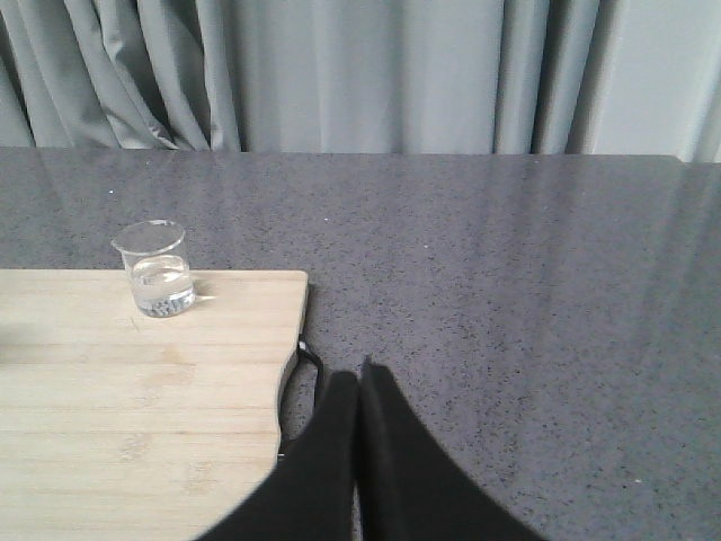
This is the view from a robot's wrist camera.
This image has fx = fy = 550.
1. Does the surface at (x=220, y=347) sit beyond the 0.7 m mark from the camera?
Nope
